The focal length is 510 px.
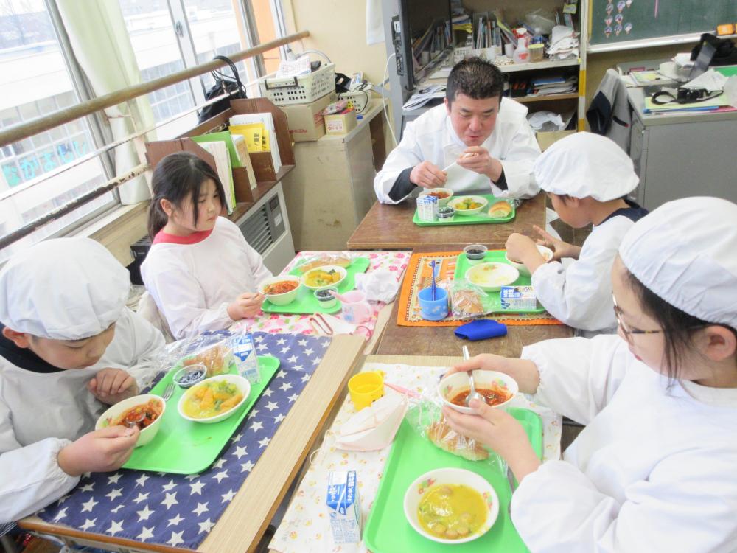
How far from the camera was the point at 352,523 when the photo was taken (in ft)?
2.97

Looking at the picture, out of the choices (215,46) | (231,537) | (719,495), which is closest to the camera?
(719,495)

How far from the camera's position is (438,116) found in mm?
2520

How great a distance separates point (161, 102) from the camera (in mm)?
3188

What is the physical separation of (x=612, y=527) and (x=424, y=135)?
81.0 inches

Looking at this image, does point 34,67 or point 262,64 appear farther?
point 262,64

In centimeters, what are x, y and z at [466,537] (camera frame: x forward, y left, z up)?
(88, -17, -45)

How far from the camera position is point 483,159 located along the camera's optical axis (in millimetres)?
2123

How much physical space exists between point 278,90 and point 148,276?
215 cm

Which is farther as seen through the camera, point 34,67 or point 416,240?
point 34,67

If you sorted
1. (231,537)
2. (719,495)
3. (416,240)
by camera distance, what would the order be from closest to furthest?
(719,495), (231,537), (416,240)

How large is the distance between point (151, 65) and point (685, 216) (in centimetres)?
315

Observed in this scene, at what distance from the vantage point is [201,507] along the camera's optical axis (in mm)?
992

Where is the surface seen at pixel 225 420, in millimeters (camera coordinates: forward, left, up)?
(1192, 331, -335)

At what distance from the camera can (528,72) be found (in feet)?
13.0

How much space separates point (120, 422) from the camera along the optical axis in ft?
3.98

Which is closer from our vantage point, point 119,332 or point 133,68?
point 119,332

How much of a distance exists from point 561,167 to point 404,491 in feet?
3.17

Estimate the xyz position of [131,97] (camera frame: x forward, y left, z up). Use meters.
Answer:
(2.46, 1.13, 0.86)

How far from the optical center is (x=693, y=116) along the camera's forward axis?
281 cm

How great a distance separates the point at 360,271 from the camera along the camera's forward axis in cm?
187

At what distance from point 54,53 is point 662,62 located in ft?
13.3

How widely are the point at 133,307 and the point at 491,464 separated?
72.3 inches
